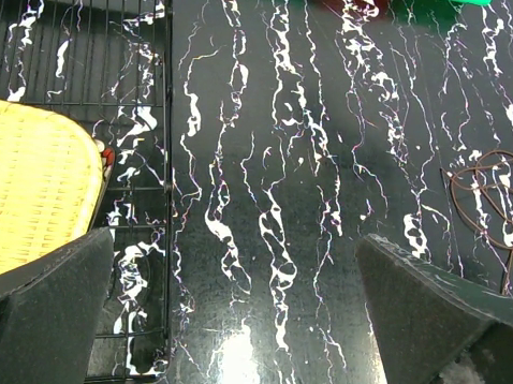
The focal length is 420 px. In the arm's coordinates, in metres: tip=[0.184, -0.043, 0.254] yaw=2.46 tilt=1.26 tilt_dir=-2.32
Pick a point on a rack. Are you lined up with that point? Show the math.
Rack: at (81, 53)
Going straight down, the gripper lands at: (179, 311)
Offset right in the image ≈ -0.123 m
Offset up in the image ≈ 0.262 m
Image right, in the arm's axes = (cos(yaw), sin(yaw)) = (cos(2.46), sin(2.46)) = (-0.777, 0.630)
Image up, in the arm's axes = (-sin(yaw), cos(yaw)) = (-0.630, -0.777)
Move = offset right × image right + offset up × image up = -0.123 × (-0.777, 0.630) + 0.262 × (-0.630, -0.777) = (-0.069, -0.281) m
Goal = tip + move = (0.184, -0.043) + (-0.069, -0.281) = (0.115, -0.324) m
Distance to move = √((-0.069)² + (-0.281)²) = 0.289 m
Lined up (within 0.02 m)? 0.289 ≥ 0.02, so no
